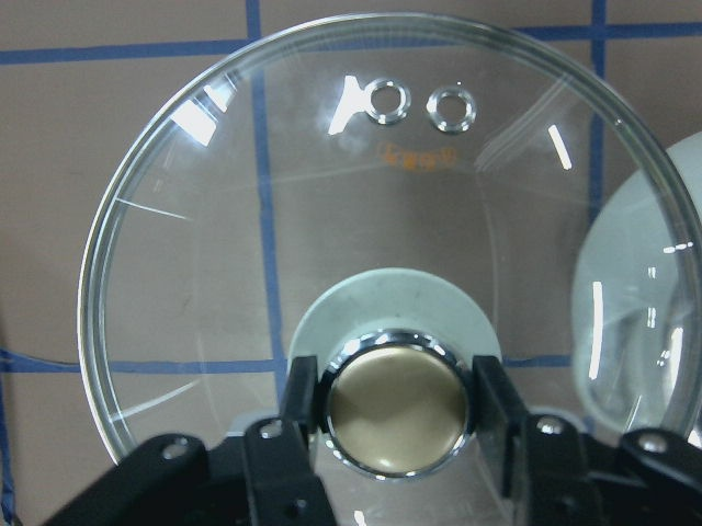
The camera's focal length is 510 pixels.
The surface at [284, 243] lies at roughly 38.4 cm from the camera.
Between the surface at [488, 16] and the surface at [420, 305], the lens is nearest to the surface at [420, 305].
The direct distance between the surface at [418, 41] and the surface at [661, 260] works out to 12.9 cm.
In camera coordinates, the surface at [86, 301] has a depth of 19.6 cm.
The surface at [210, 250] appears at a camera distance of 37.4 cm.
